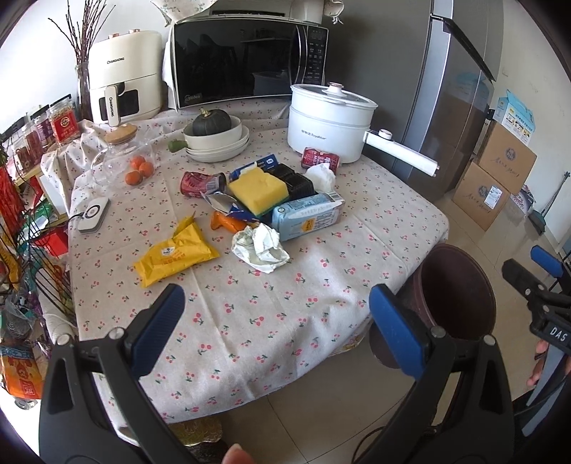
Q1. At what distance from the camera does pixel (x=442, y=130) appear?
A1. It's about 53.1 centimeters away.

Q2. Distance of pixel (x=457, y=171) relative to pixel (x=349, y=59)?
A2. Approximately 90.2 centimeters.

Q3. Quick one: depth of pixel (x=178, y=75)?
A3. Pixel (x=178, y=75) sits about 41.0 centimeters away.

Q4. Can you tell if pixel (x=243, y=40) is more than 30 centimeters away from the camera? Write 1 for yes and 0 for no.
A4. 1

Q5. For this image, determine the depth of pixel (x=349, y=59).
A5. Maybe 62.0 centimeters.

